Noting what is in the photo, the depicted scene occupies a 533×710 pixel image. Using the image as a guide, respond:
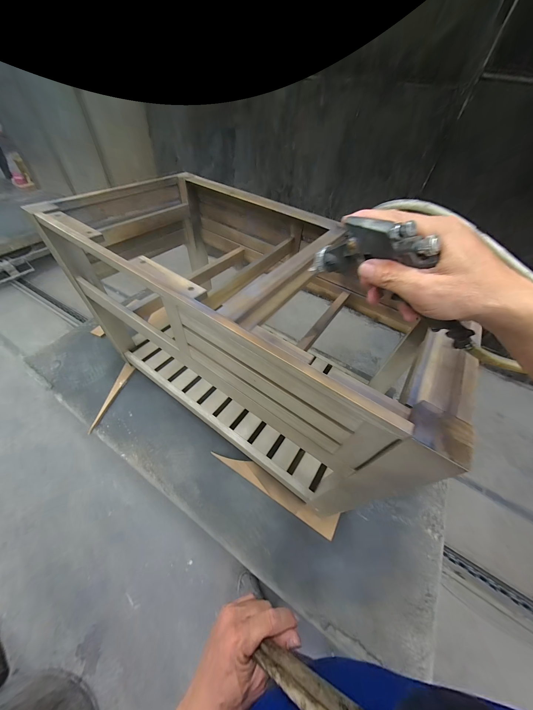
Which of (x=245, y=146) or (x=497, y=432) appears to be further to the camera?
(x=245, y=146)

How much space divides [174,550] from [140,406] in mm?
711

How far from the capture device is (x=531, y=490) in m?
1.31

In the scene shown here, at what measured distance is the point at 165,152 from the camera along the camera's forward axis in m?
2.04

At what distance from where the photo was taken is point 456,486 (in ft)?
4.26

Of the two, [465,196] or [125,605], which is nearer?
[125,605]

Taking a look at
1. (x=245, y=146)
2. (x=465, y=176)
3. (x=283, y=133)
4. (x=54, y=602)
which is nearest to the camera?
(x=54, y=602)

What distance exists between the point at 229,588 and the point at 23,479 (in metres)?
1.20

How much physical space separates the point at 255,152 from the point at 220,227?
108.0cm

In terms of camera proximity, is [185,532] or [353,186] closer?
[185,532]

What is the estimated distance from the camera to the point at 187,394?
103.1 centimetres

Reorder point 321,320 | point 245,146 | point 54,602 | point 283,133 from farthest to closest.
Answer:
point 245,146
point 283,133
point 54,602
point 321,320

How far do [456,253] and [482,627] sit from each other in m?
1.65

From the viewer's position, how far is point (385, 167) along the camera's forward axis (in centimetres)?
141.8

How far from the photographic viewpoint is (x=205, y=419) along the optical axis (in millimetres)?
980

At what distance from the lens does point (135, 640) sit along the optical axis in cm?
90.3

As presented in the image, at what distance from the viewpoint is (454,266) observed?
0.18 metres

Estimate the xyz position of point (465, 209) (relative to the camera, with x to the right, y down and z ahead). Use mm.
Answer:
(1244, -911, 1424)

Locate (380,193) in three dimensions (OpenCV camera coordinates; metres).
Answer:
(0.762, -1.079, 1.520)

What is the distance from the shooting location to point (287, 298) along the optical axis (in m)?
0.53

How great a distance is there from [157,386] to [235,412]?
1.484 ft

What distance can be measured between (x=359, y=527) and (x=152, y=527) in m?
0.98

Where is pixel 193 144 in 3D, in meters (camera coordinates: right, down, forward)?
(-0.601, -1.742, 1.882)
